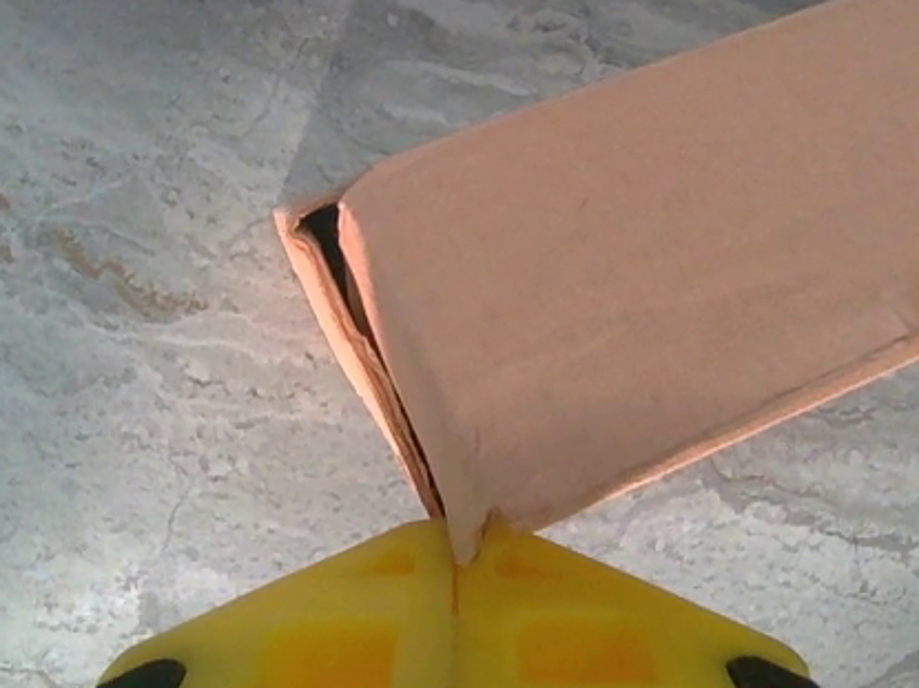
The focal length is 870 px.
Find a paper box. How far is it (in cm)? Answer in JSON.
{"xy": [616, 277], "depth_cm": 9.7}
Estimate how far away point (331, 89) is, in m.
0.186
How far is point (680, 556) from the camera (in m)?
0.207
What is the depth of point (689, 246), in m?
0.099
